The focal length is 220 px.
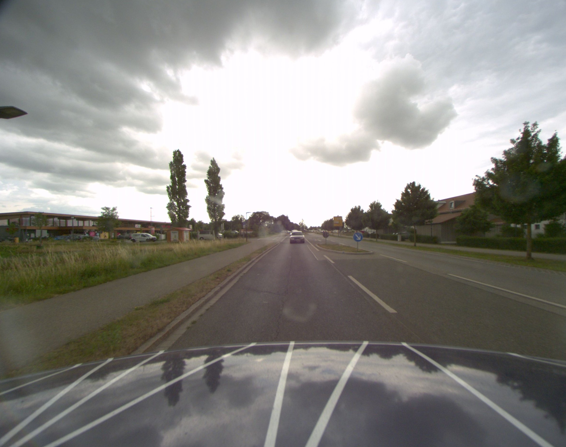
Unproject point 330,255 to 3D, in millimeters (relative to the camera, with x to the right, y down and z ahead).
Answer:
(2866, 1967, 12927)

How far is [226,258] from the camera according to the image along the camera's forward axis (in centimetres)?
1326

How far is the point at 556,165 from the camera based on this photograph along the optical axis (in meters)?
9.94

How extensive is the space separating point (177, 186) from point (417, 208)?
132 ft

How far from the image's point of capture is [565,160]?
413 inches

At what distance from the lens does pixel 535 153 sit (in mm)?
10988

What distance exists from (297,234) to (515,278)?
75.7 feet

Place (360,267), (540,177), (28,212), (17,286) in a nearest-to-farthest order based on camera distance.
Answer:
1. (17,286)
2. (360,267)
3. (540,177)
4. (28,212)

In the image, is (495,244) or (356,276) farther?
(495,244)

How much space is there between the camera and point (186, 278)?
799 centimetres

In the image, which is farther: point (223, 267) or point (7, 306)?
point (223, 267)

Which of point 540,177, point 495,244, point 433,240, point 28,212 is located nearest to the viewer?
point 540,177

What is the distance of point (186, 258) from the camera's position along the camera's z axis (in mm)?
13358

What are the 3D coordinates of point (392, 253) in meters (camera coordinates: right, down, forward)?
(7.31, 2.00, 14.09)

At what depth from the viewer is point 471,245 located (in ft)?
74.2

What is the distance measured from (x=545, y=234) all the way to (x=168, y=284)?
41.9m

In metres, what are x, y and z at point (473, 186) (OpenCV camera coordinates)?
(11.18, -2.17, 12.36)

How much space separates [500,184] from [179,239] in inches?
1425

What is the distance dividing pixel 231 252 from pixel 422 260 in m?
13.1

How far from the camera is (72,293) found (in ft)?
20.5

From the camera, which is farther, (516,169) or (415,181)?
(415,181)

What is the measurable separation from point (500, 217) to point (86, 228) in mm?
93984

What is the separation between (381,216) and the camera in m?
33.6
